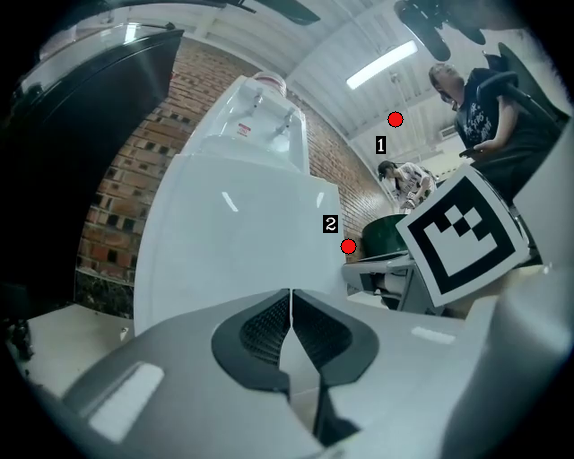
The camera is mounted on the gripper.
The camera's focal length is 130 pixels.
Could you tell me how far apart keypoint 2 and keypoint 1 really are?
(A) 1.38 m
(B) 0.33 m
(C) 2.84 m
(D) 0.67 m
C
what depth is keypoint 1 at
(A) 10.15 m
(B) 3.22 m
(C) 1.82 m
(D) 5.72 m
C
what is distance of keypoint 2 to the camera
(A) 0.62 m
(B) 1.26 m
B
